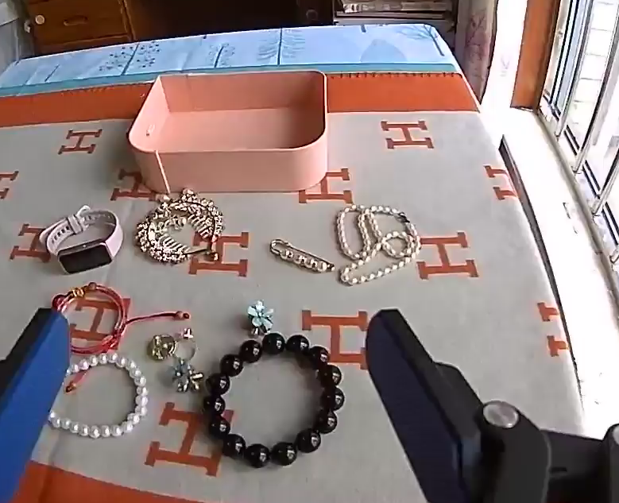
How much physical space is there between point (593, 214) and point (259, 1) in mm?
1180

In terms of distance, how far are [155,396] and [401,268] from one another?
19.7 centimetres

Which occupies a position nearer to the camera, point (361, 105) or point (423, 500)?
point (423, 500)

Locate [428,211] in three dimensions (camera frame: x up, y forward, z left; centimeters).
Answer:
(3.1, 39.7, -10.0)

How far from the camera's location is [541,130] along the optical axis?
1.028 m

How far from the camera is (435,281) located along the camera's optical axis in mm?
353

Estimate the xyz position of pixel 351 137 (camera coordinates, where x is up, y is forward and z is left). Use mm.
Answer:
(108, 462, -42)

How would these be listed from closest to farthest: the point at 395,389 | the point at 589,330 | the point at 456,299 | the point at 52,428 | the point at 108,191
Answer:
the point at 395,389
the point at 52,428
the point at 456,299
the point at 108,191
the point at 589,330

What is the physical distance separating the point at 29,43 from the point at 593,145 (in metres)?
1.658

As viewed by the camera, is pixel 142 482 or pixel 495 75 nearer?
pixel 142 482

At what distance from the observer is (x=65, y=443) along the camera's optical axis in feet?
0.899

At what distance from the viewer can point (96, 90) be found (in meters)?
0.549

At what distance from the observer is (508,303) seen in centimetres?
33.7

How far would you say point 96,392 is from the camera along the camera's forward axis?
30.0 centimetres

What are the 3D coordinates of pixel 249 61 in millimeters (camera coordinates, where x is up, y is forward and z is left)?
(238, 574, 72)

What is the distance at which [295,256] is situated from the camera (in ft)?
1.203

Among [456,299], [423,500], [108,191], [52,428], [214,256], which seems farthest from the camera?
[108,191]

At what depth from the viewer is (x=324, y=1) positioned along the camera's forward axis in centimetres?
116.6

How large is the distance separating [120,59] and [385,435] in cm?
58.6

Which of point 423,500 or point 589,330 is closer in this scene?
point 423,500

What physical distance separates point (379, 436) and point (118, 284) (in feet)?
0.736

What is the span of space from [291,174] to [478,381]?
0.222 m

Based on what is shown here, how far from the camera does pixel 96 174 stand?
445 mm
